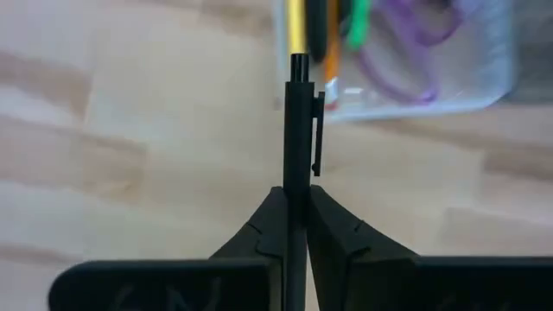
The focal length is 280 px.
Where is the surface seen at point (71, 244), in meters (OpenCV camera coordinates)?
(-0.145, 0.062, 0.197)

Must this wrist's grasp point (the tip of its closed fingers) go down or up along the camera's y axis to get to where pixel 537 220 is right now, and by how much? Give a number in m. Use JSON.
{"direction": "down", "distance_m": 0.028}

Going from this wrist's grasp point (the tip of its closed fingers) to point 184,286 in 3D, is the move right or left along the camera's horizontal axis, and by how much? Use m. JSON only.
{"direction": "left", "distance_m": 0.021}

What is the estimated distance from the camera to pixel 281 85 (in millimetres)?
198

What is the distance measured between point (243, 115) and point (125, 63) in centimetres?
9.0

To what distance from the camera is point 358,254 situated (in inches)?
2.37

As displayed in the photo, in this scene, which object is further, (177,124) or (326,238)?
(177,124)

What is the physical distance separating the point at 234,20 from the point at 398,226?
0.612ft

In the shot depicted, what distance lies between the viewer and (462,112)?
198 millimetres

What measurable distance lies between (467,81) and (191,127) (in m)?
0.187

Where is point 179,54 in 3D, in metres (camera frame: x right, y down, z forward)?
(-0.068, -0.071, 0.197)

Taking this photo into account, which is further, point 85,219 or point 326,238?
point 85,219

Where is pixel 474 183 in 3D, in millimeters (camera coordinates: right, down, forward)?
(142, 19, 199)

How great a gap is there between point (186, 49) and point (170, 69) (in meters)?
0.018

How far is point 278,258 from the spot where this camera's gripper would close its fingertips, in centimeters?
5.3

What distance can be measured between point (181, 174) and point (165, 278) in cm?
17.3

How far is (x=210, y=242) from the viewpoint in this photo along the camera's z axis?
199 mm

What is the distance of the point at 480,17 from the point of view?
0.180m

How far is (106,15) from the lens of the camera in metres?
0.196

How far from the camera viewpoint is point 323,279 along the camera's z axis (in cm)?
7.9

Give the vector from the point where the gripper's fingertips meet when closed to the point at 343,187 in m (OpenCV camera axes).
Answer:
(0.037, 0.003, 0.090)

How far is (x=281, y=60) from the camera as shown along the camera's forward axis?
197mm

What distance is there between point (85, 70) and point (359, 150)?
0.201 m

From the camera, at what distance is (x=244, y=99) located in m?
0.198

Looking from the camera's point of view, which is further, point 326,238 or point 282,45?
point 282,45
